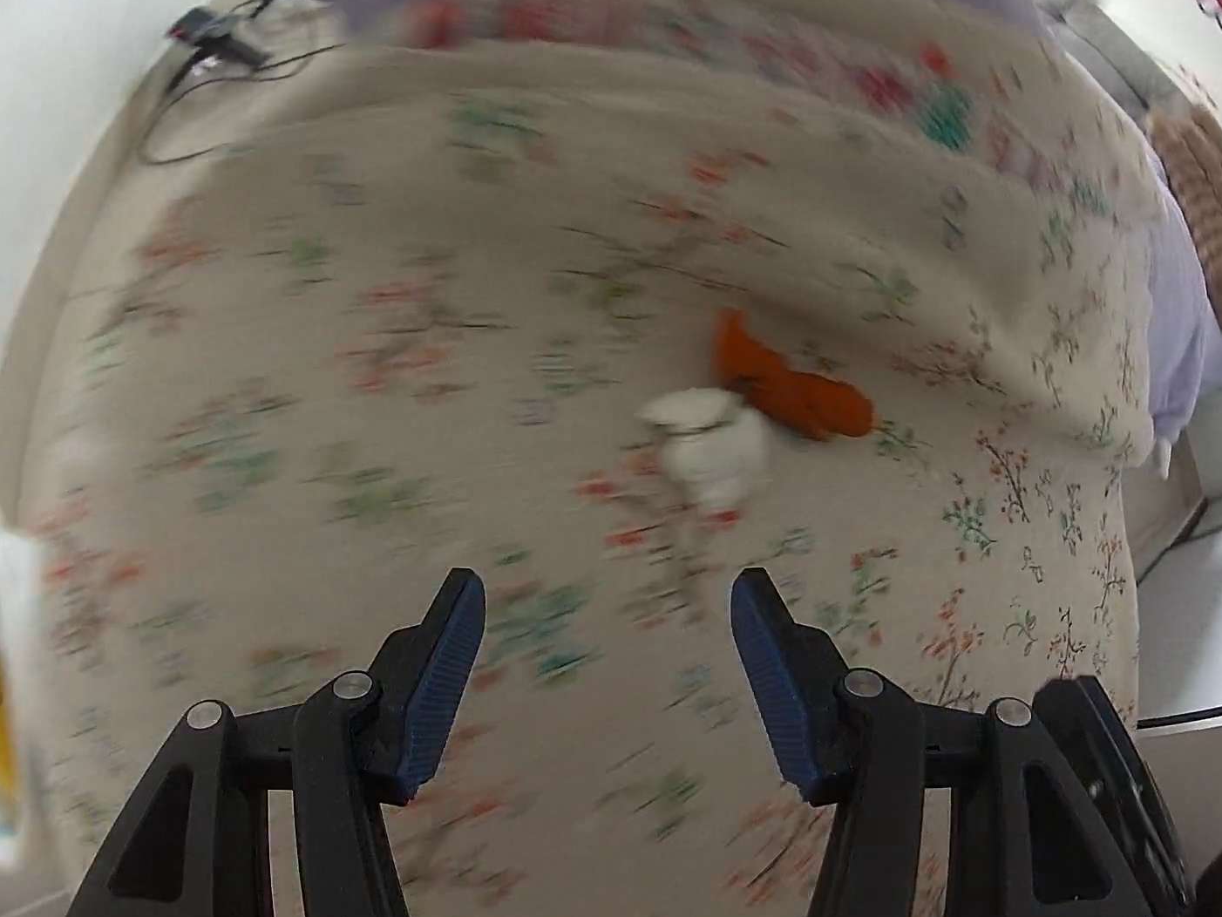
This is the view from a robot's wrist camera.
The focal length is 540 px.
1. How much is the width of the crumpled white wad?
0.042m
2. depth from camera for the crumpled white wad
0.179m
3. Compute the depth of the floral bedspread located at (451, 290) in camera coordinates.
0.182m
